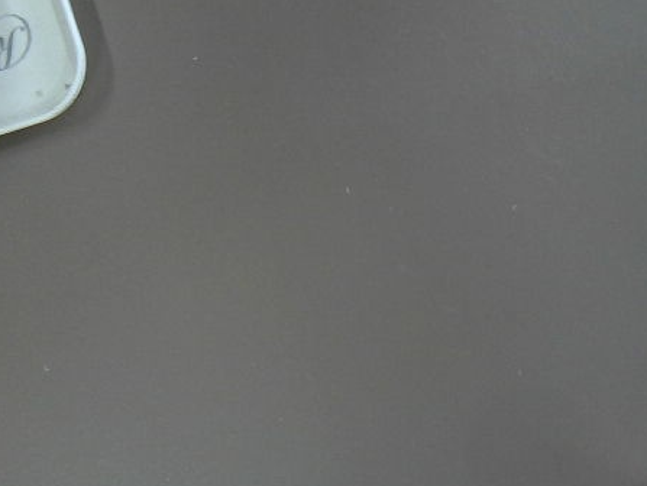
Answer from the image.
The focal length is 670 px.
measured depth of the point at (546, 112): 37.0cm.
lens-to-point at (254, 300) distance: 39.7cm.
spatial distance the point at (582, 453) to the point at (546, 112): 20.2cm.
